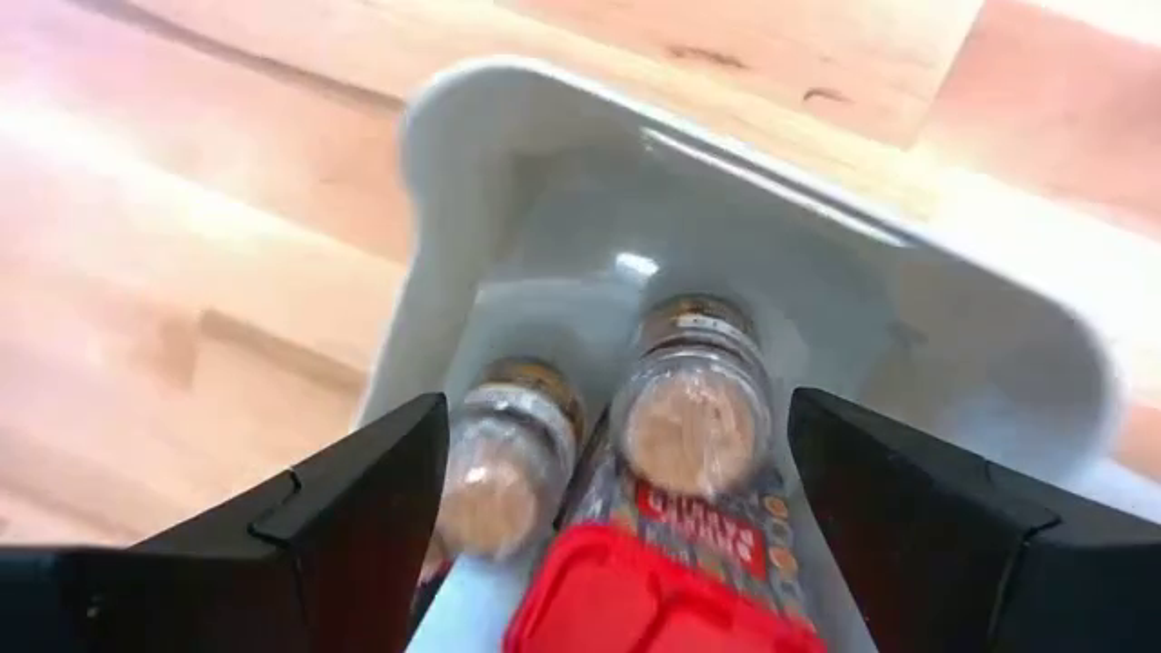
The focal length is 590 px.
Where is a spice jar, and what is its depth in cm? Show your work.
Position in the image: (692, 405)
Edge pixels: (617, 396), (768, 396)
Span in the image = 768 − 617 = 151 px
Actual span ≈ 3.5 cm
Distance from the camera = focal length × actual span ÷ span in the image = 590 × 3.5 ÷ 151 = 13.7 cm
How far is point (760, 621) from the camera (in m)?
0.121
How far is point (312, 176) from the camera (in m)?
0.198
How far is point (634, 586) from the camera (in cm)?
12.1
